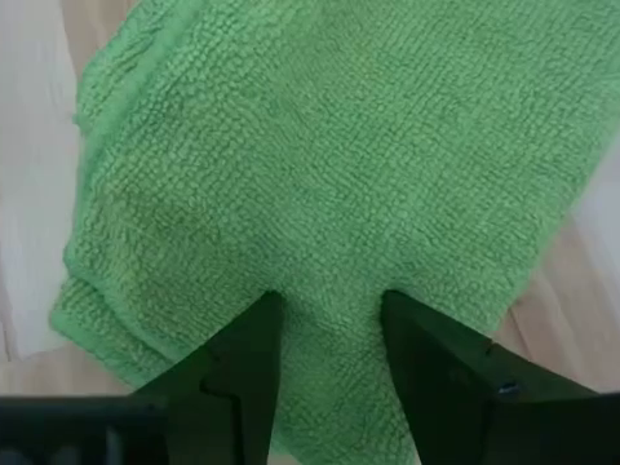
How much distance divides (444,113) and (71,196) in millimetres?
102

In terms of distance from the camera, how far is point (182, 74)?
0.098 metres

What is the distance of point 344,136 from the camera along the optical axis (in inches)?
4.27

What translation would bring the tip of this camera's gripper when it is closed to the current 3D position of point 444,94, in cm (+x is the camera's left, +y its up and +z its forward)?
(-2.9, 5.5, 0.2)

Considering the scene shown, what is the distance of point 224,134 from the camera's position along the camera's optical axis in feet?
0.331

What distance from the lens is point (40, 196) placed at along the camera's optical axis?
111 millimetres

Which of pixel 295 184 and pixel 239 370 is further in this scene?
pixel 295 184

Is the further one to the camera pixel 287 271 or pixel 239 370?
pixel 287 271

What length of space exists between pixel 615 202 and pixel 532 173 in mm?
25

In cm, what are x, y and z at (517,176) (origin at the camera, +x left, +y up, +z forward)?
(-5.3, 1.5, 11.0)

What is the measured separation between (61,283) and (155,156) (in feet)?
0.145

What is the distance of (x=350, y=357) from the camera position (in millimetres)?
106

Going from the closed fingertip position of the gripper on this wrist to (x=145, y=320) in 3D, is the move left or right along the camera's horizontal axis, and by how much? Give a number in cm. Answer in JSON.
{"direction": "left", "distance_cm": 4.6}

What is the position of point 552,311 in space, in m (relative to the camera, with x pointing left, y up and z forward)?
(-0.063, -0.021, 0.111)

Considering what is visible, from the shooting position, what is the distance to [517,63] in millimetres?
113

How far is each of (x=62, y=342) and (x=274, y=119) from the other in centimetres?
8.0

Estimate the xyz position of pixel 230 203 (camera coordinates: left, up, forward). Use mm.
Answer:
(19, 7, 102)

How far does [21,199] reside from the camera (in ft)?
0.363

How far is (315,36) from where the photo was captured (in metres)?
0.106

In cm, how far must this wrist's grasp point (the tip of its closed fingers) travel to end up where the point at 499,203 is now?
5.0

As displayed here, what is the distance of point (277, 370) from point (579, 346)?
7.9 cm

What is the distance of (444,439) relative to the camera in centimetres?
7.5

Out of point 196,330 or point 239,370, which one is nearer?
point 239,370

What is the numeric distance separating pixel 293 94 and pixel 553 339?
9.1cm

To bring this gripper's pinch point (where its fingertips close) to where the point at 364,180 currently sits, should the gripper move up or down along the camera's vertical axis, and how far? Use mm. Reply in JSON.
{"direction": "up", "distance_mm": 32}
